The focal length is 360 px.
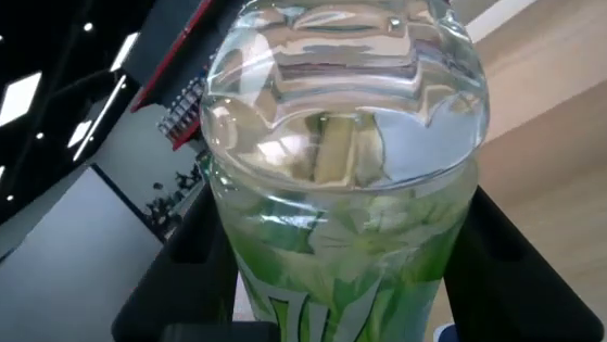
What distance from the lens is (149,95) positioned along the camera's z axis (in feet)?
7.164

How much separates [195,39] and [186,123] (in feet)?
1.608

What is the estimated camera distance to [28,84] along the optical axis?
307.1 centimetres

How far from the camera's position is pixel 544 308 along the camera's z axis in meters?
0.067

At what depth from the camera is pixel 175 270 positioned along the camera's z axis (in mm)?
79

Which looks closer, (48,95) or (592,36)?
(592,36)

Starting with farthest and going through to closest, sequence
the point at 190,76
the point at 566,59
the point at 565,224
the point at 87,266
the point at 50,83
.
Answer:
1. the point at 50,83
2. the point at 190,76
3. the point at 87,266
4. the point at 566,59
5. the point at 565,224

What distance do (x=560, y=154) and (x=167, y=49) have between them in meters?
2.126

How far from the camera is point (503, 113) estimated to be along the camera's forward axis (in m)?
0.430

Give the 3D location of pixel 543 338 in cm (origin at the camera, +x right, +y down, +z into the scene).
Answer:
(4.2, 2.9, 6.2)

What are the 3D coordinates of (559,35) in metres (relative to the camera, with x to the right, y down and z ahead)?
(0.268, -0.142, 0.363)

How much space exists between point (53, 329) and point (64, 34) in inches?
119.38

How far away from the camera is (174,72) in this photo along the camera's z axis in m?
2.088

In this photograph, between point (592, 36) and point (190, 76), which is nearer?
point (592, 36)

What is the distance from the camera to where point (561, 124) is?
39.1 cm

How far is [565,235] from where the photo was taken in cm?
30.0

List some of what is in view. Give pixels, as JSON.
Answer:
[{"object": "green bottle", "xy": [343, 191]}]

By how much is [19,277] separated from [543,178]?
0.867 metres
